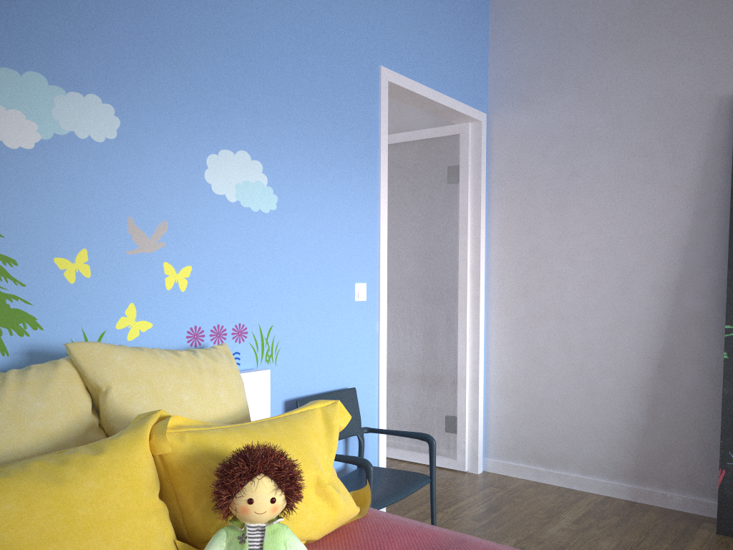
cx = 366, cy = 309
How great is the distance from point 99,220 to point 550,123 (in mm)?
2571

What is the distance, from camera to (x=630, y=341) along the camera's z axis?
3.29m

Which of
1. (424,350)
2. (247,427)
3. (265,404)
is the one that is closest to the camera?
(247,427)

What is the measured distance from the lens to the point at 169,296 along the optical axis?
6.80 feet

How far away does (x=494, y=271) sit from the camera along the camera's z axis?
3.76 m

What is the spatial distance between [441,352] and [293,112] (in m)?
1.87

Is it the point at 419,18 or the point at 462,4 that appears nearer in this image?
the point at 419,18

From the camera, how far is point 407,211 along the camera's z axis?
397 centimetres

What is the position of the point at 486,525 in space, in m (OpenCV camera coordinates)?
(0.56, 1.01, 2.96)

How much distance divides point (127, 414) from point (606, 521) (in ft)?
7.77

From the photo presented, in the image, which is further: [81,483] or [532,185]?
[532,185]

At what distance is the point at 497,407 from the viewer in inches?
149

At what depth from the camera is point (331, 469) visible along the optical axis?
65.0 inches

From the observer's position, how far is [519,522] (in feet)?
9.84

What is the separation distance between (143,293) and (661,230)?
2513 millimetres

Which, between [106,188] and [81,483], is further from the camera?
[106,188]

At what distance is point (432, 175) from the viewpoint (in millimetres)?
3864

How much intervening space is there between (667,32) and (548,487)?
8.00ft

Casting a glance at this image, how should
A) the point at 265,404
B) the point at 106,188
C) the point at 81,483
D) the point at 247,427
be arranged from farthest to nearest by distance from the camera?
the point at 265,404 → the point at 106,188 → the point at 247,427 → the point at 81,483

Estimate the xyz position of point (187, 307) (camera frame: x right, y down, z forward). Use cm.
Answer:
(-60, -1, 213)

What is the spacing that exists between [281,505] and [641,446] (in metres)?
2.53

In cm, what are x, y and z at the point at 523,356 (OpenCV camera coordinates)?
(91, 27, 366)

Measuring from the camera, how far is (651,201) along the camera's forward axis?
127 inches
